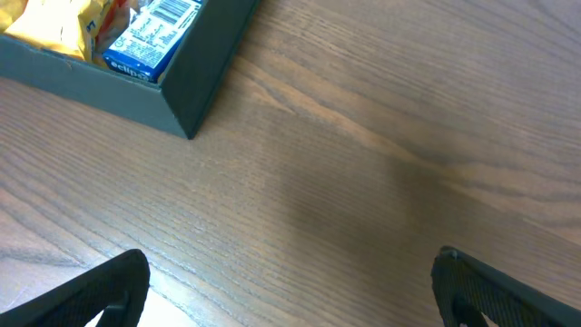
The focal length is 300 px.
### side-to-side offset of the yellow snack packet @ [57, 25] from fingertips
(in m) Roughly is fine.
0.15 left

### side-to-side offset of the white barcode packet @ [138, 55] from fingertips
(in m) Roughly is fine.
0.10 left

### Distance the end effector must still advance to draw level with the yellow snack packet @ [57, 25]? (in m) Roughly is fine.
0.13

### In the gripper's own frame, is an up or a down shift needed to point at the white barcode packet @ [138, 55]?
up

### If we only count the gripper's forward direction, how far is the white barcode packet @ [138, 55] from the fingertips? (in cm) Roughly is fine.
13

